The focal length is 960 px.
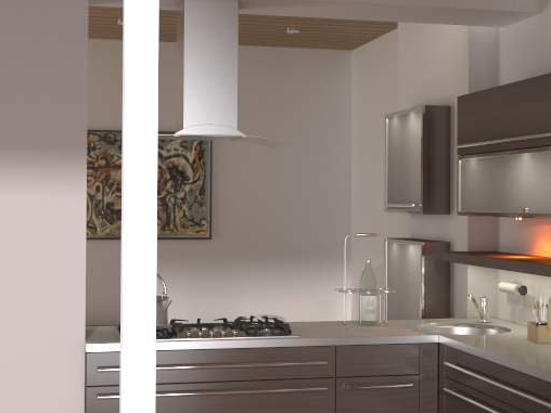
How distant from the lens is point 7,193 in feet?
13.3

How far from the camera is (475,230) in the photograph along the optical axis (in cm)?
509

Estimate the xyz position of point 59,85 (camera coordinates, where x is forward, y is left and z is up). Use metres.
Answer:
(4.09, 0.93, 0.52)

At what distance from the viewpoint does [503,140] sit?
426 centimetres

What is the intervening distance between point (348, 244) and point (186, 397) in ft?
11.5

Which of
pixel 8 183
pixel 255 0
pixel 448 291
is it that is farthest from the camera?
pixel 448 291

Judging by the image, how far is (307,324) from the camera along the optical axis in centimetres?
476

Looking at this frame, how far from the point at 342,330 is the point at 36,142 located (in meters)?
1.66

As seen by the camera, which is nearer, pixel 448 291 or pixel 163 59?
pixel 448 291

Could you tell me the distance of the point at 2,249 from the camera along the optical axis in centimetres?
405

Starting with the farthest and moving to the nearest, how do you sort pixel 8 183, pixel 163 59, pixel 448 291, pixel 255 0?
1. pixel 163 59
2. pixel 448 291
3. pixel 255 0
4. pixel 8 183

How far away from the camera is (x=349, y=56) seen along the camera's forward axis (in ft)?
24.5

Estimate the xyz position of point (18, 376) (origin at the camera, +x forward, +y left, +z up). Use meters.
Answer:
(4.07, 1.08, -0.72)

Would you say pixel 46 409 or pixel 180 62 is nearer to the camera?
pixel 46 409

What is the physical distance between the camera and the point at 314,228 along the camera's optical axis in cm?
742

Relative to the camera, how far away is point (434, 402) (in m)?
4.42

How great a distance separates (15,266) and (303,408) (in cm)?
140

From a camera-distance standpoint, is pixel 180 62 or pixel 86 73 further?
pixel 180 62

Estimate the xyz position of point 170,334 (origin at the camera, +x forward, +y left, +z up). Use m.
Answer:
(4.25, 0.46, -0.56)

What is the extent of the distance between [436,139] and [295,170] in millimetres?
2228

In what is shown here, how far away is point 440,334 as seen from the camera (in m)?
4.44

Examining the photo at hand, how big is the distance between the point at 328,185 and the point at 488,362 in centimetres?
363

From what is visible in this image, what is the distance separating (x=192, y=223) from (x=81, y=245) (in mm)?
3066
